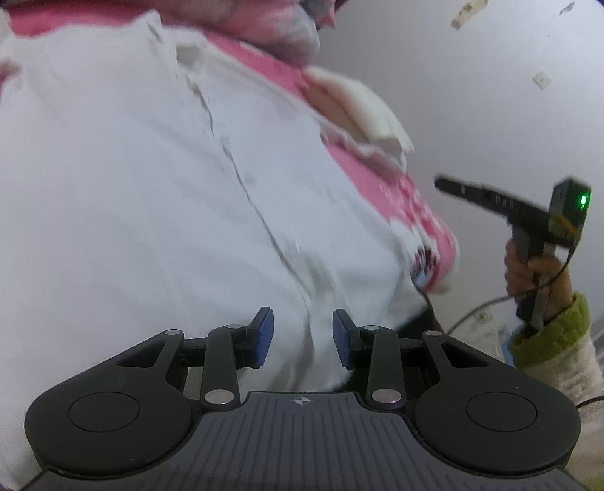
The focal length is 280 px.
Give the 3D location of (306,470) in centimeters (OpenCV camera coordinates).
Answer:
(0.1, 4.2, 4.2)

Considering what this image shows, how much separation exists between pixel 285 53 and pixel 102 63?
0.601 m

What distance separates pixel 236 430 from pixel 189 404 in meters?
0.017

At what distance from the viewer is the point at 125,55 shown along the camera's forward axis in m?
0.221

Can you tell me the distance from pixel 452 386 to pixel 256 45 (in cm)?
81.3

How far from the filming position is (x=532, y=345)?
0.799ft

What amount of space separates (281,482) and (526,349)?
360 mm

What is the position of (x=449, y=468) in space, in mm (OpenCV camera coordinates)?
(29, 44, 38)

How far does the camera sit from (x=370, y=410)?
0.197ft

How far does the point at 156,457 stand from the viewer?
0.131 ft

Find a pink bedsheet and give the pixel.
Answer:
(412,204)

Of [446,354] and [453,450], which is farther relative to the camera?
[446,354]

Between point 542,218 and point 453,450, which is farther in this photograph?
point 542,218

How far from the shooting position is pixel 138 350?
82 mm

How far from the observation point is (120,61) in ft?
0.696

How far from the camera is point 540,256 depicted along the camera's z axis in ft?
0.759

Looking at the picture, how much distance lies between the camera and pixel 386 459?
43 mm

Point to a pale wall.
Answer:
[491,94]

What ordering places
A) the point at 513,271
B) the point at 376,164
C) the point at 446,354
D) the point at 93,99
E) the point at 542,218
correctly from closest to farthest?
the point at 446,354
the point at 93,99
the point at 542,218
the point at 513,271
the point at 376,164

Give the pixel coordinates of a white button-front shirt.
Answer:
[151,189]
